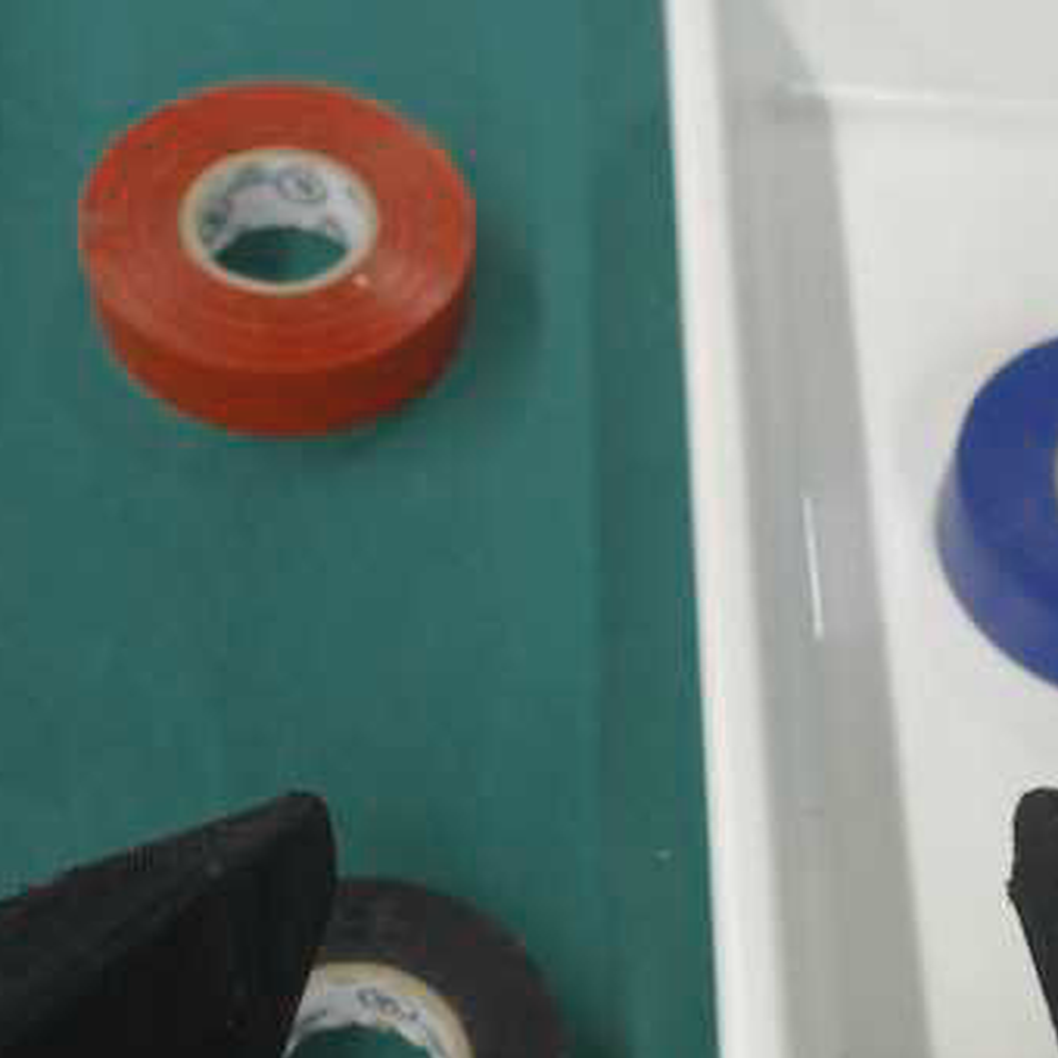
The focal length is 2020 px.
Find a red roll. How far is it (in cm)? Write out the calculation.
Location: (312, 356)
Edge pixels: (82, 259), (471, 259)
Apparent span = 471 - 82 = 389 px
True span ~ 6.9 cm
Depth = focal length * true span / apparent span = 2020 * 6.9 / 389 = 35.8 cm
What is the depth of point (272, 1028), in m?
0.141
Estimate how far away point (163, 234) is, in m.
0.367
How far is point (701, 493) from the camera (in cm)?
33.1
